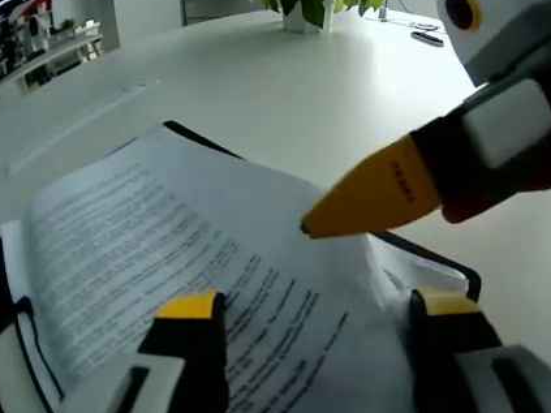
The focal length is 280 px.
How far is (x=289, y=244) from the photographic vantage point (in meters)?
0.15

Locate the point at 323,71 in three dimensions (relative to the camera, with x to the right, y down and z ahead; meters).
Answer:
(0.068, -0.200, 0.366)

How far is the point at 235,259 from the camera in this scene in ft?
0.48

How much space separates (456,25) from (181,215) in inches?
7.96

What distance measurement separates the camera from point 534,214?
146 mm

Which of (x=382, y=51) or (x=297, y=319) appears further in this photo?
(x=382, y=51)

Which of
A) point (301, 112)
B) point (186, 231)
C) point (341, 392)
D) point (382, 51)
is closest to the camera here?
point (341, 392)

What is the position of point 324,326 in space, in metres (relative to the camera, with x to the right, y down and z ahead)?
(0.020, 0.054, 0.114)

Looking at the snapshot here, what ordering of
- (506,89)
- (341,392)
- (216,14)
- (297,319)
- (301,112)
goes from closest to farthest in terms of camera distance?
1. (506,89)
2. (341,392)
3. (297,319)
4. (301,112)
5. (216,14)

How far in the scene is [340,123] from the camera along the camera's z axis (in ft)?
0.83

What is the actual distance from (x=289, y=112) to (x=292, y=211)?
0.482 feet

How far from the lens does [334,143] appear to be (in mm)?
229

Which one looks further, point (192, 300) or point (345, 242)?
point (345, 242)

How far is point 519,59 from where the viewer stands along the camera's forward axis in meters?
0.08

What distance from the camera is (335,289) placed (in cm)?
12.4

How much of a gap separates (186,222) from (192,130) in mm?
130

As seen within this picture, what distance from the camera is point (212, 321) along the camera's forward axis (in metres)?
0.09

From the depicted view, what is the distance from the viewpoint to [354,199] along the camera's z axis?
9.3 centimetres

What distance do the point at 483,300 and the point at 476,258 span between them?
3.0 centimetres

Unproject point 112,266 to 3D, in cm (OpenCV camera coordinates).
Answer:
(-9.9, 3.9, 14.3)

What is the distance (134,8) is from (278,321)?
2.84 metres

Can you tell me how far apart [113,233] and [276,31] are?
669 mm

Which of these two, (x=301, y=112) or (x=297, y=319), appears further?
(x=301, y=112)
